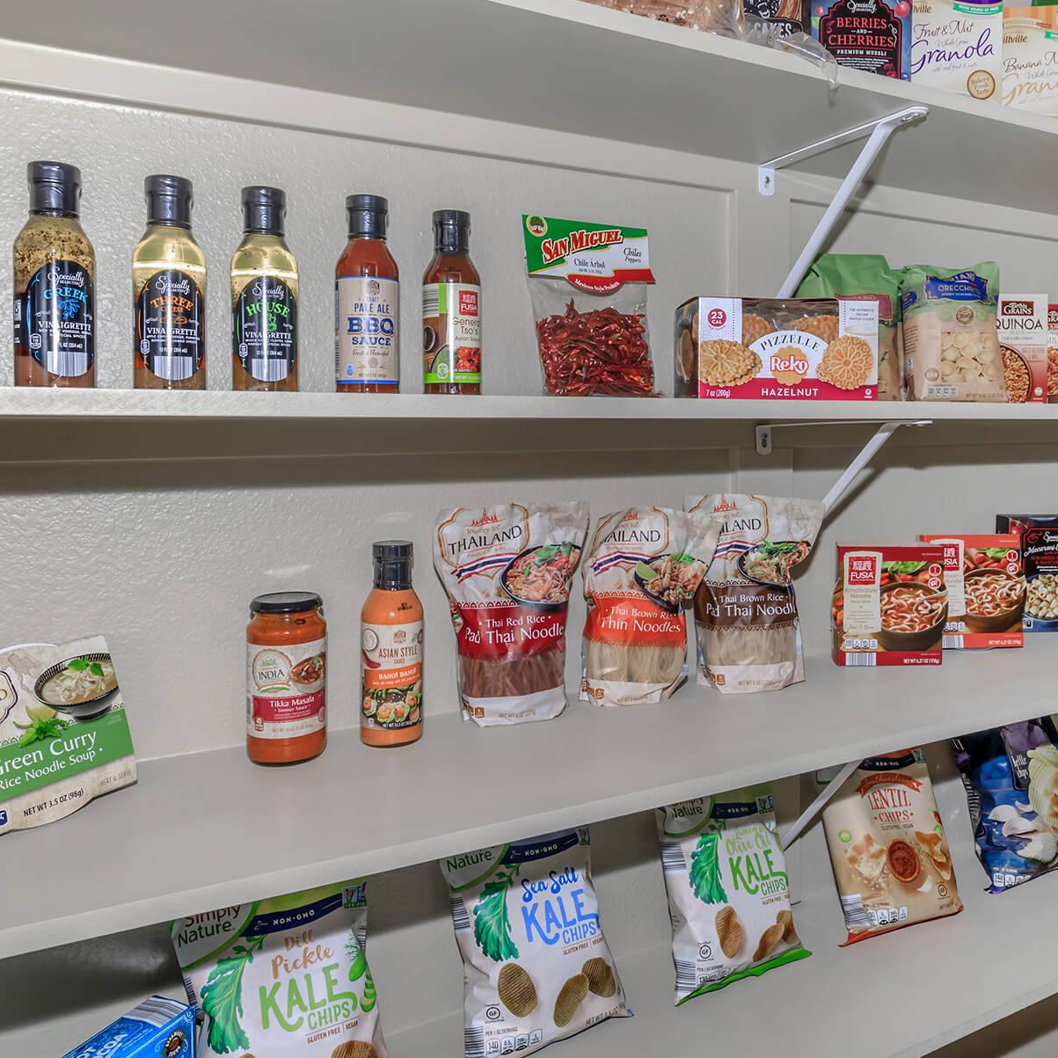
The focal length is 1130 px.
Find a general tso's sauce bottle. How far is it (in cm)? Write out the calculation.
Pixel: (392, 649)
Edges: (390, 747), (395, 542)
Apparent size = sqrt((395 - 390)^2 + (747 - 542)^2) = 205 px
Physical size: about 19.5 cm
Depth = focal length * physical size / apparent size = 1130 * 19.5 / 205 = 107.5 cm
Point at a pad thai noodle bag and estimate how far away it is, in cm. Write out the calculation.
Pixel: (511, 605)
Edges: (507, 723), (513, 504)
Apparent size = sqrt((513 - 507)^2 + (723 - 504)^2) = 219 px
Physical size: about 22.5 cm
Depth = focal length * physical size / apparent size = 1130 * 22.5 / 219 = 116.1 cm
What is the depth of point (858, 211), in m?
1.51
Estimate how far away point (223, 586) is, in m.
1.10
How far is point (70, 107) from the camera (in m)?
1.03
